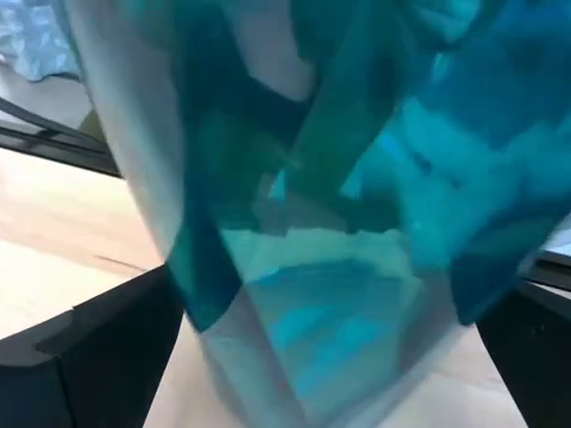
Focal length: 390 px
(1) Depth estimate for pixel (180, 370), please. Tell me briefly.
Solution: Maybe 13.1 centimetres.
(2) Need depth of pixel (548, 323) from the camera. Tell me briefly.
Solution: Depth: 7.5 centimetres.
(3) Camera distance of pixel (33, 195)? Tell me briefly.
Solution: Roughly 19.8 centimetres.
(4) What is the distance between the camera and pixel (1, 327)? Tell me briefly.
Solution: 14.1 centimetres, roughly.
(5) Is it pixel (75, 316) or pixel (70, 183) that's farther from the camera? Tell me briefly.
Solution: Pixel (70, 183), by depth.
